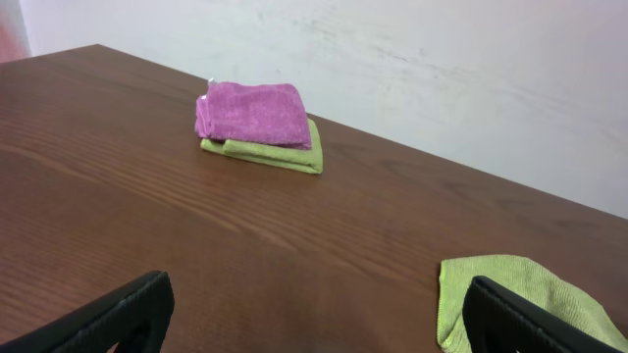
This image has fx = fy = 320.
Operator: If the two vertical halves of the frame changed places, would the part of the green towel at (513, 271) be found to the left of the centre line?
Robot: yes
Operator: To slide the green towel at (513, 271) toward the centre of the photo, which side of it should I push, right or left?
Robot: right
